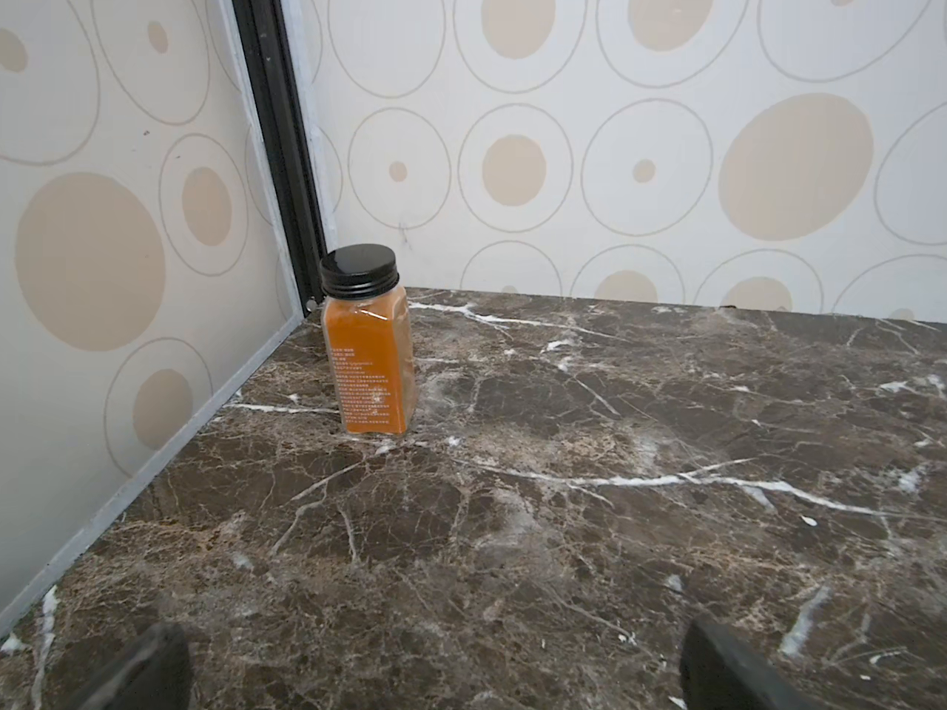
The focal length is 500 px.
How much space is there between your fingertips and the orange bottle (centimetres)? 19.9 cm
